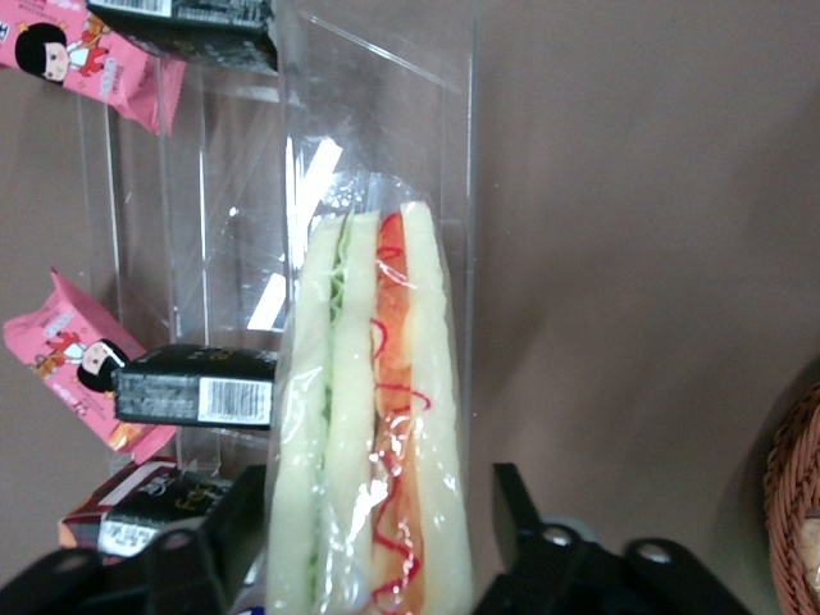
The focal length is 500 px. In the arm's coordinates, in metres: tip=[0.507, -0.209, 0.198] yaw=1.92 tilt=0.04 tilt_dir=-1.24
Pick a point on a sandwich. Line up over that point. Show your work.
Sandwich: at (368, 538)
Where the gripper would land: (384, 477)
Offset right in the image: about 0.000 m
Offset up in the image: about 0.001 m
Image right, in the arm's axes = (cos(yaw), sin(yaw)) = (cos(1.92), sin(1.92)) = (-0.342, 0.940)
Image up, in the arm's axes = (-sin(yaw), cos(yaw)) = (-0.940, -0.342)
Move = offset right * image right + offset up * image up = 0.000 * (-0.342, 0.940) + 0.001 * (-0.940, -0.342) = (-0.001, 0.000) m
New position = tip + move = (0.507, -0.209) + (-0.001, 0.000) = (0.506, -0.209) m
Length of the move = sqrt((-0.001)^2 + 0.000^2) = 0.001 m
Already lined up (within 0.02 m)? 0.001 < 0.02, so yes
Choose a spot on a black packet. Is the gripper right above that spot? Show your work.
Black packet: at (188, 385)
Where the gripper would land: (384, 477)
Offset right in the image: about -0.093 m
Offset up in the image: about 0.013 m
Image right, in the arm's axes = (cos(yaw), sin(yaw)) = (cos(1.92), sin(1.92)) = (-0.342, 0.940)
Image up, in the arm's axes = (-sin(yaw), cos(yaw)) = (-0.940, -0.342)
Move = offset right * image right + offset up * image up = -0.093 * (-0.342, 0.940) + 0.013 * (-0.940, -0.342) = (0.020, -0.092) m
New position = tip + move = (0.507, -0.209) + (0.020, -0.092) = (0.527, -0.301) m
Length of the move = sqrt(0.020^2 + (-0.092)^2) = 0.094 m
Lined up (within 0.02 m)? 0.094 >= 0.02, so no
